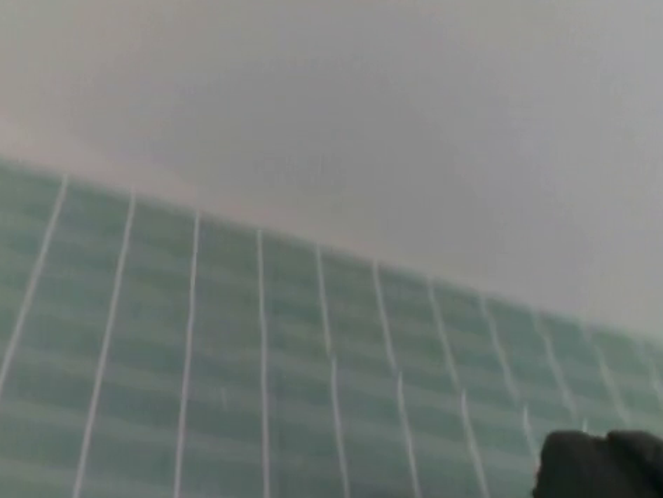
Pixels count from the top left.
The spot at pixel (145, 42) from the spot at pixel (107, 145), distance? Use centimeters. 7.4 cm
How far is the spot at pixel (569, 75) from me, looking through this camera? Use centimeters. 53.8 cm
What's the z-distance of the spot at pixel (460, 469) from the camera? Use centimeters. 46.1 cm
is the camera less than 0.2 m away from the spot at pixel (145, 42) no
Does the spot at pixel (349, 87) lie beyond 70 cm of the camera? no
